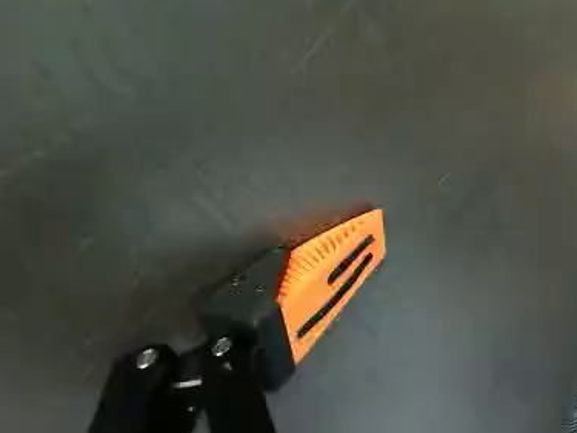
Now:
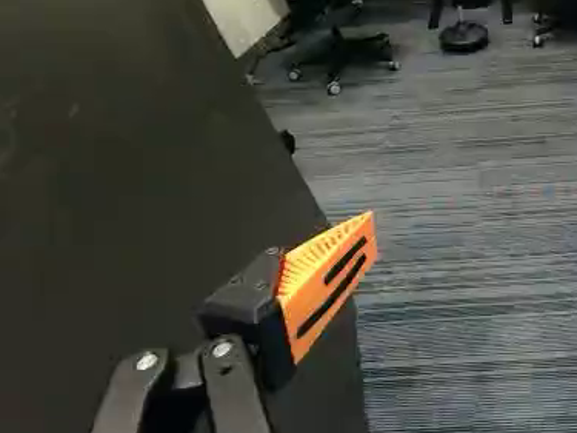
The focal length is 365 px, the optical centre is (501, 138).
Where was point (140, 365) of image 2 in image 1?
on the gripper
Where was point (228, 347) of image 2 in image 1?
on the gripper
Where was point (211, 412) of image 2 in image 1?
on the gripper
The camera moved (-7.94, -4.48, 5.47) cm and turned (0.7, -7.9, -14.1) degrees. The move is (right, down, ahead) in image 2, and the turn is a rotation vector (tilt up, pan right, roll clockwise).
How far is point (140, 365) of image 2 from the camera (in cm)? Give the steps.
Match in image 1: it moves with the camera, so can't triangulate
Depth by eye ~ 9.7 cm
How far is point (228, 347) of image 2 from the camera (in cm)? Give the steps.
Match in image 1: it moves with the camera, so can't triangulate
Depth by eye ~ 10.2 cm
